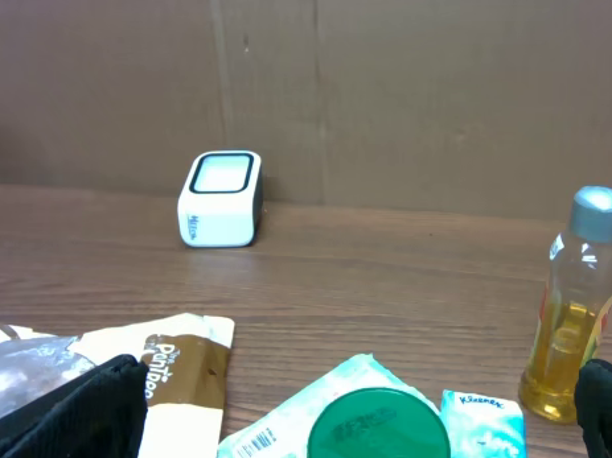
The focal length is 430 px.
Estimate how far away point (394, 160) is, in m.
0.610
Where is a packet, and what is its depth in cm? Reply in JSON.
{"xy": [483, 420], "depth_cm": 27.0}
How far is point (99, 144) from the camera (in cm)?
68.4
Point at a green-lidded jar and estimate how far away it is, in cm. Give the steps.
Location: (377, 426)
Endpoints: (313, 425), (443, 425)
Size in pixels = 443 - 313 = 130 px
Real size: about 5.7 cm
Depth = focal length * real size / size in pixels = 430 * 5.7 / 130 = 18.9 cm
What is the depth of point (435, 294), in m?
0.441
